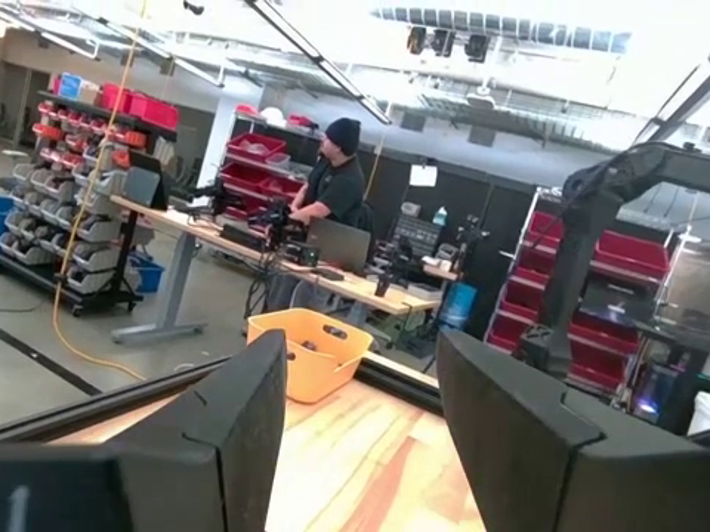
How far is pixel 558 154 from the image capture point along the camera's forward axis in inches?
191.62

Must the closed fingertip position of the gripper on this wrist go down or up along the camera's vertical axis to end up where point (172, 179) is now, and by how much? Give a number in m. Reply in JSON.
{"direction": "up", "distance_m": 0.523}

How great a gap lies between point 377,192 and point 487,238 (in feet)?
4.03

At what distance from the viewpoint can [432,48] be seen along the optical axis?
165.76 inches

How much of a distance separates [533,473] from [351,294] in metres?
1.94

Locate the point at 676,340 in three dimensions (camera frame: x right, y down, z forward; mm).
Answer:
(2313, 539, 3585)

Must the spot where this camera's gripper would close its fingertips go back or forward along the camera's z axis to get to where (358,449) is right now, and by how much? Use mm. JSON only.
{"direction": "forward", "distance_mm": 466}

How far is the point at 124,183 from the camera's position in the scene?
2.65 m

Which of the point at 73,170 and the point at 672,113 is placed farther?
the point at 672,113

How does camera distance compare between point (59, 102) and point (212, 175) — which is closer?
point (59, 102)

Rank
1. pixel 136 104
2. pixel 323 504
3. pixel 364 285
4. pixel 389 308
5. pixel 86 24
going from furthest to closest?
pixel 86 24
pixel 136 104
pixel 364 285
pixel 389 308
pixel 323 504

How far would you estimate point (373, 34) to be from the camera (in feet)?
14.07

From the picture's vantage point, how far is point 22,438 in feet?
1.26

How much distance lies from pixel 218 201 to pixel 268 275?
3.772ft

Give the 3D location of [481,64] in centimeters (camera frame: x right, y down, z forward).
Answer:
(107.3, -172.8, 417.3)

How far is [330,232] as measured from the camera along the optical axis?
254.2cm

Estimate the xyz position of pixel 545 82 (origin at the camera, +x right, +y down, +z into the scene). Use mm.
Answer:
(1586, -1546, 4124)

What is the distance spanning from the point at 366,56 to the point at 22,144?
149.62 inches

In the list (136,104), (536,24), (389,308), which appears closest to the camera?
(389,308)

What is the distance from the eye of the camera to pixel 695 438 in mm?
657

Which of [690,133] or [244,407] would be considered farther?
[690,133]

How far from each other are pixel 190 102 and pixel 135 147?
271.2 centimetres

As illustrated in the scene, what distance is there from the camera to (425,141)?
202.03 inches

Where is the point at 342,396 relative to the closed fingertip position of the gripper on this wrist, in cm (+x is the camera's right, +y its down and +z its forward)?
(-2.2, 17.7, 60.8)

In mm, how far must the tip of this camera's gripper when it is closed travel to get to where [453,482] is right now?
528

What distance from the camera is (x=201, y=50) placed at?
5153mm

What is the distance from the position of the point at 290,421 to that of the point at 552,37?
378.6 centimetres
